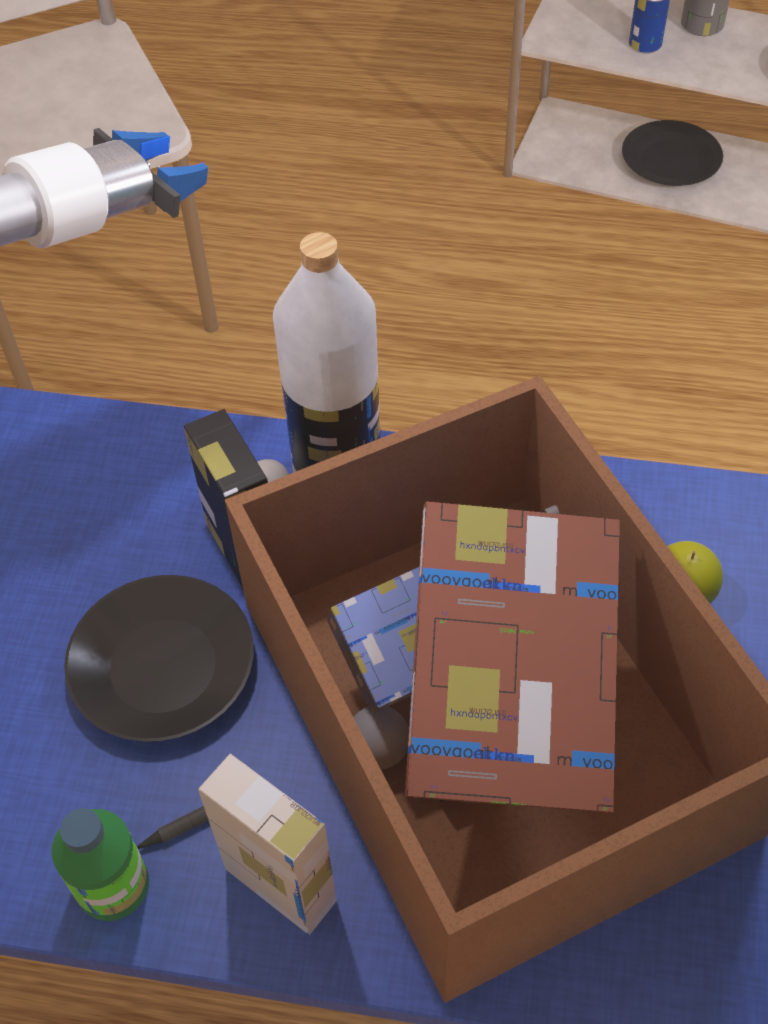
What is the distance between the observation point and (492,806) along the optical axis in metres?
1.089

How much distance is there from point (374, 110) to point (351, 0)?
432mm

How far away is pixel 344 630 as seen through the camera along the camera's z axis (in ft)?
3.395

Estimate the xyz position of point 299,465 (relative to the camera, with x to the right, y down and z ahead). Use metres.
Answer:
(-0.081, -0.044, 1.234)

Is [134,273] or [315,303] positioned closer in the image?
[315,303]

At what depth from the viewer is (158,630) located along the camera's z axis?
1.194m

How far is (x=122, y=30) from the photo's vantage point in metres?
2.391

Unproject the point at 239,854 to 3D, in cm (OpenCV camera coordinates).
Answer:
(-11.1, 26.2, 99.2)

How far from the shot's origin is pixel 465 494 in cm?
121.6

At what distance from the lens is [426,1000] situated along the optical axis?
100.3cm

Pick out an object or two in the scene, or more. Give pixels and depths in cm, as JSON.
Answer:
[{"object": "ball", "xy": [384, 735], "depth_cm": 107.3}, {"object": "book", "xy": [515, 659], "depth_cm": 99.8}]

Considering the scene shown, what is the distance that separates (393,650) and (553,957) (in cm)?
27.1

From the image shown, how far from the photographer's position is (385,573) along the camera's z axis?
1225mm

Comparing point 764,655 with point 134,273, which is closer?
point 764,655

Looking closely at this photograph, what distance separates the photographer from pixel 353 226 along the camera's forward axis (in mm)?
2742

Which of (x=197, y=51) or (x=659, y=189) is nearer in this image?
(x=659, y=189)

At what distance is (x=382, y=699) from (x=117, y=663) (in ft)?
0.931

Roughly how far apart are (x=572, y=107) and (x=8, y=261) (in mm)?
1296
